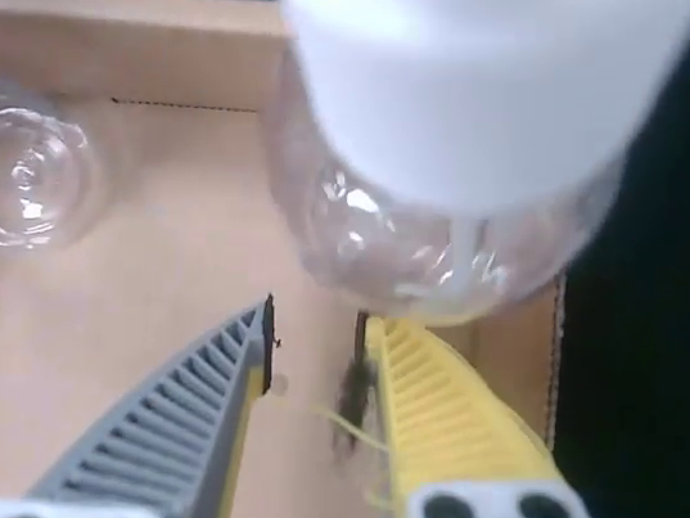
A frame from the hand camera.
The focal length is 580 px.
<question>Along the viewing direction, how far away is the point at (61, 230)?</question>
<answer>6.2in</answer>
<question>Can you measure the point at (592, 251) to the point at (680, 473)?</question>
<answer>2.3in</answer>
<question>Need depth of the point at (253, 40) from the camera.</question>
<answer>4.1in</answer>
<question>Which of the point at (680, 473) and the point at (393, 332) is at the front, depth-wise?</question>
<answer>the point at (393, 332)</answer>
<question>Using depth, how far is the point at (614, 449) from the point at (253, 40)?</question>
<answer>5.1in</answer>
<question>What's the camera depth reading for the point at (661, 160)?</question>
<answer>5.9in</answer>
